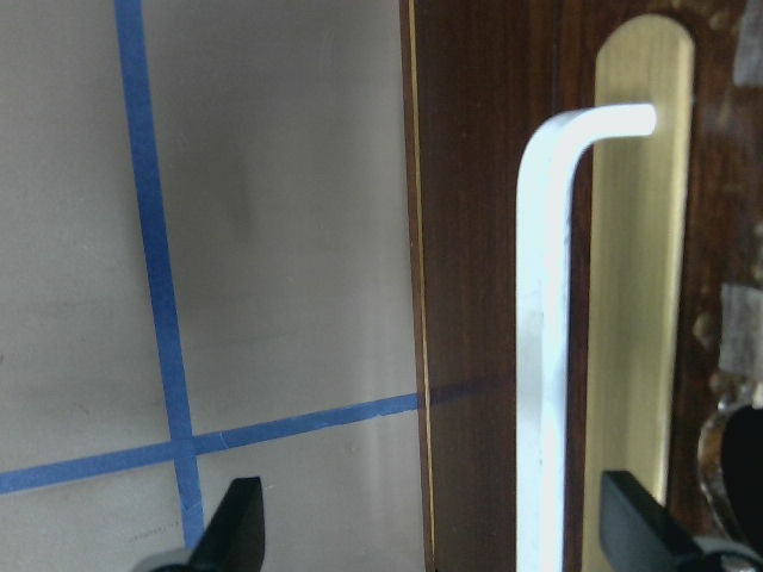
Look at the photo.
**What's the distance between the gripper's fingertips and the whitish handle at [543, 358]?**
5.3 cm

